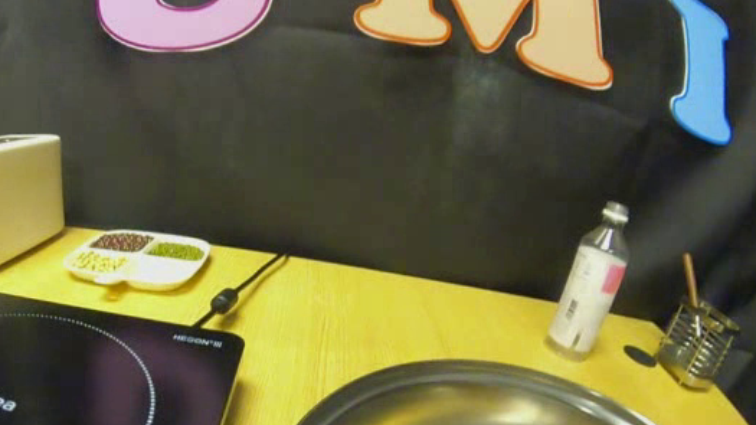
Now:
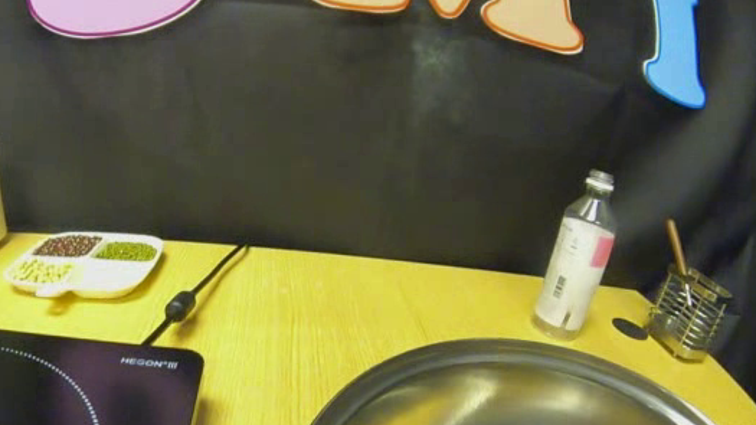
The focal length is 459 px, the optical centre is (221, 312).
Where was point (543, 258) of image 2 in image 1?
[559, 283]
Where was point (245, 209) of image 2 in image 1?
[287, 221]
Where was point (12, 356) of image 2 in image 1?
[77, 326]
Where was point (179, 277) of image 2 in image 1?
[223, 277]
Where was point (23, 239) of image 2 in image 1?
[80, 233]
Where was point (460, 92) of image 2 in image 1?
[493, 123]
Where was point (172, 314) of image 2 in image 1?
[216, 307]
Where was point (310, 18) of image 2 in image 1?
[358, 46]
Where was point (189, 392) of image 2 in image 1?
[229, 371]
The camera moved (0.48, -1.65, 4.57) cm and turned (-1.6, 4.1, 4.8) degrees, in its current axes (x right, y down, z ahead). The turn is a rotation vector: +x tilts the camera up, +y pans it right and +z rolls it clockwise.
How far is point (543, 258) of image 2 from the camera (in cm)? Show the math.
In image 1: (559, 283)
Lens distortion: too large to triangulate
Estimated depth ≈ 52.6 cm
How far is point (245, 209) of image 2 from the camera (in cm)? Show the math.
In image 1: (287, 221)
Lens distortion: too large to triangulate
Estimated depth ≈ 56.8 cm
